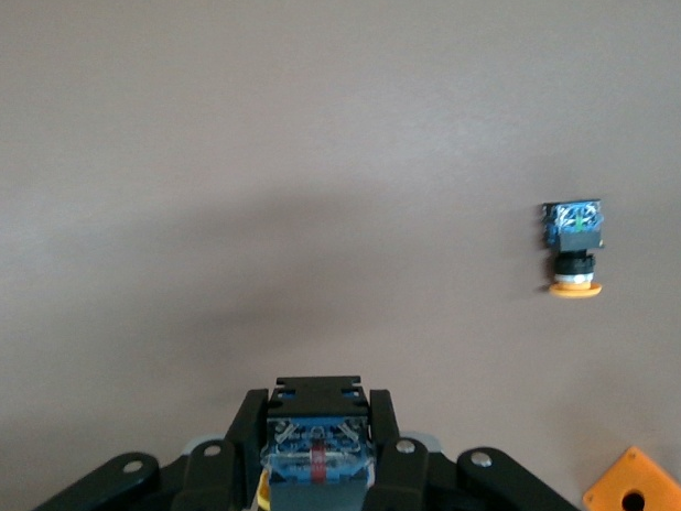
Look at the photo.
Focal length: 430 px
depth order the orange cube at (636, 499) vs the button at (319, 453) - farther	orange cube
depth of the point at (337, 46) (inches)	13.2
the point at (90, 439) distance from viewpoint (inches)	15.8
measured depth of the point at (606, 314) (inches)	14.5
